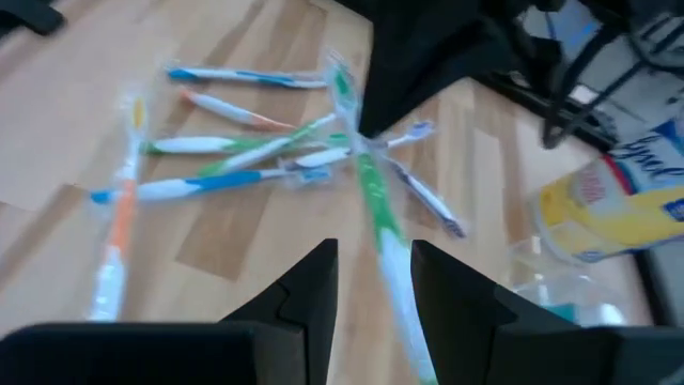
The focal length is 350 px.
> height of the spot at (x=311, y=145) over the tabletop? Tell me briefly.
Its height is 0.015 m.
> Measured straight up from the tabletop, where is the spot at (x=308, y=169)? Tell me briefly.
It's 0.017 m up.
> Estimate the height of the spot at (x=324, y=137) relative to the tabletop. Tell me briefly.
Its height is 0.020 m.
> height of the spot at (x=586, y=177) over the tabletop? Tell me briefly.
It's 0.073 m up.
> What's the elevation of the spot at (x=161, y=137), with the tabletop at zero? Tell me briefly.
It's 0.000 m up.
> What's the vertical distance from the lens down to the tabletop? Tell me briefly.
The camera is at 0.263 m.
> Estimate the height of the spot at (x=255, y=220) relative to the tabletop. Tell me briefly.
It's 0.000 m up.
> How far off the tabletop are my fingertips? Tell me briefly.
I'd estimate 0.172 m.
